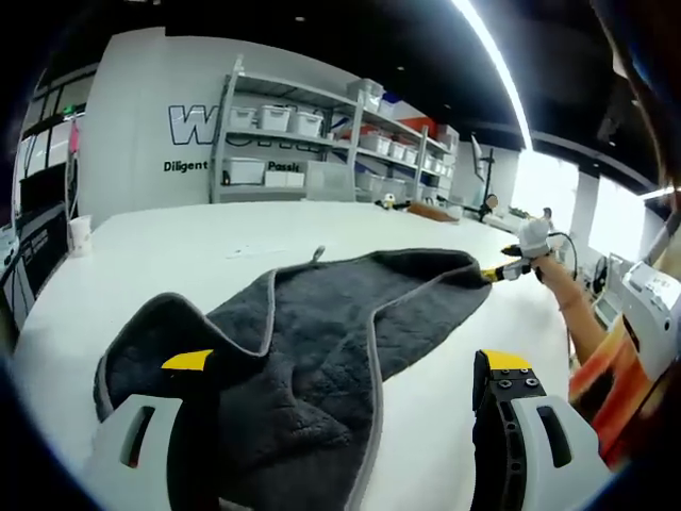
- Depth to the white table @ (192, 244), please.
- 424 millimetres.
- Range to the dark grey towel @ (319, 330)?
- 241 millimetres.
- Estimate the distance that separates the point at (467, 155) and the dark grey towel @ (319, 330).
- 6195 millimetres.
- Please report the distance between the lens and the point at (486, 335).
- 272 millimetres.
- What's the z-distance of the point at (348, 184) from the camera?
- 2103 millimetres.
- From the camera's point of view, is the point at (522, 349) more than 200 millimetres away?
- Yes.
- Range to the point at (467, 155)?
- 4825 millimetres.
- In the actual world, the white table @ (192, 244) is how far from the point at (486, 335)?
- 594 millimetres.
